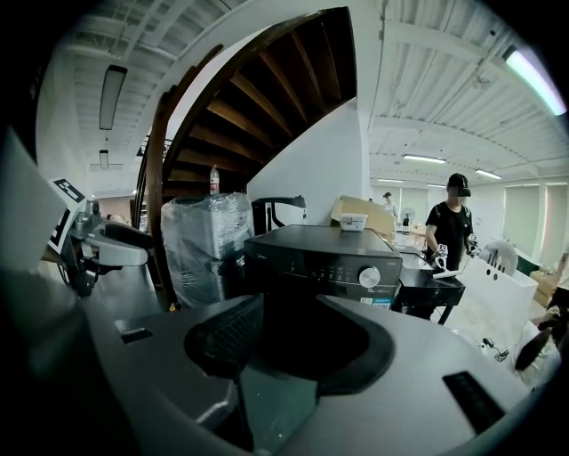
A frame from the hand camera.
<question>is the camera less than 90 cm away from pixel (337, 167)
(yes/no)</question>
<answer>no</answer>
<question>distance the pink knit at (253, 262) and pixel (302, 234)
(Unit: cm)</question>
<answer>no pink knit in this image</answer>
